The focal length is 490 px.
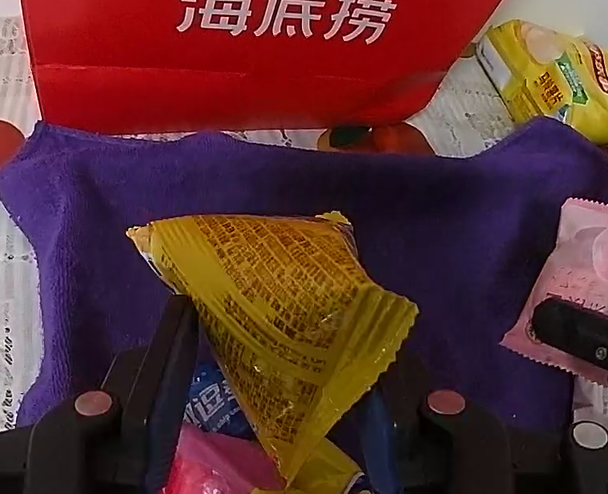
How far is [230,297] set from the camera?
10.5cm

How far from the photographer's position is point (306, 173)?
0.226 meters

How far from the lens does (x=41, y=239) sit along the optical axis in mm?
183

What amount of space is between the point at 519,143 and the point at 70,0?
0.277 meters

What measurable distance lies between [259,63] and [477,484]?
20.0cm

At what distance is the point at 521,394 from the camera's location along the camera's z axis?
0.232 metres

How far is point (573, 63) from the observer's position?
0.331 meters

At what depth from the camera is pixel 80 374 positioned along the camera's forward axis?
0.504ft

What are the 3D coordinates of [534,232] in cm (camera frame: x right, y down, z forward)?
(14.1, -0.5, 27.8)

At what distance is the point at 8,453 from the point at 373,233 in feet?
0.661

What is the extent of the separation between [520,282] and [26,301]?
0.254 metres

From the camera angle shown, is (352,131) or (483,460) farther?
(352,131)

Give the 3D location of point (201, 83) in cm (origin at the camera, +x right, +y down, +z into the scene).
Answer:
(-4.8, -7.7, 22.0)

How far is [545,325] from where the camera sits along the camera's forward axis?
18.0 cm

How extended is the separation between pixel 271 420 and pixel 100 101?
0.182 m

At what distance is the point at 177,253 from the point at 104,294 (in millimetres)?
80

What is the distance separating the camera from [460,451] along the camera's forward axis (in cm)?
7.1

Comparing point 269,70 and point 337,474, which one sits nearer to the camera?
point 337,474

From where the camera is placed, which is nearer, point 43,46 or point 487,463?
point 487,463

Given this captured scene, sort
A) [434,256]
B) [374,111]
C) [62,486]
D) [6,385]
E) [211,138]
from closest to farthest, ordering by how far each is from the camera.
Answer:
[62,486]
[6,385]
[211,138]
[434,256]
[374,111]

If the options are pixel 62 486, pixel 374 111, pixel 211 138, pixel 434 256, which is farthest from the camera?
pixel 374 111

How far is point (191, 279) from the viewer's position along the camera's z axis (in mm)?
113

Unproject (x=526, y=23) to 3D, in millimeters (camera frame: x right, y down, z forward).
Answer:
(184, -173, 338)
